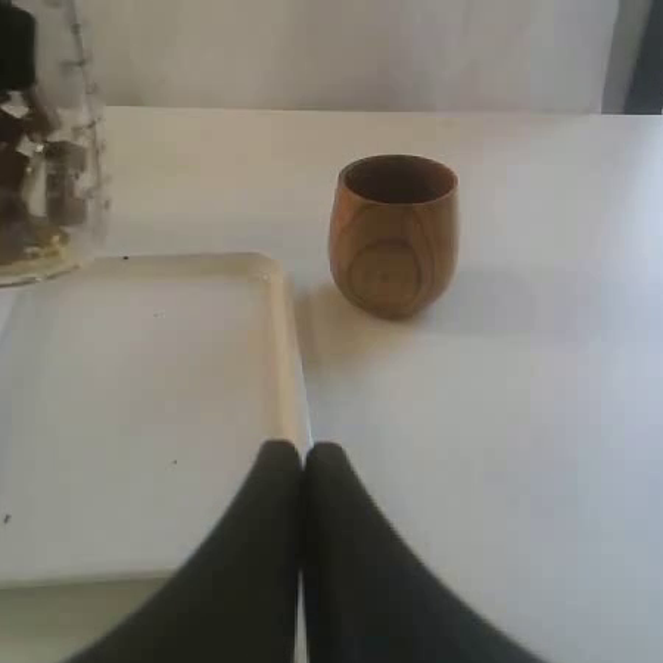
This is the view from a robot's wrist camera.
Judging by the image, how wide do you think the wooden cup is? Use centimeters. Roughly is fine. Don't use digits.
Eight centimetres

Report the depth value at the tray. Use centimeters. Roughly is fine. Don't use digits.
Thirty-eight centimetres

Find the distance between the wooden cup at [397, 237] and the tray at [120, 414]. Use centimeters. Roughly is fine. Don't use digits.
Eighteen centimetres

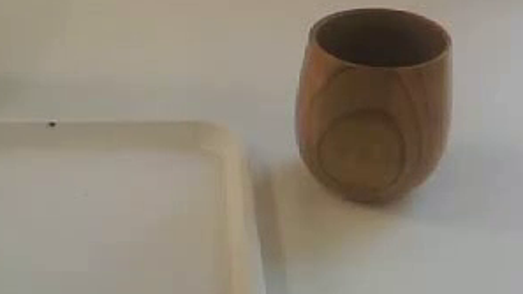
Report the depth value at the wooden cup. Use centimeters. Roughly is fine. Don't use digits.
Forty-one centimetres

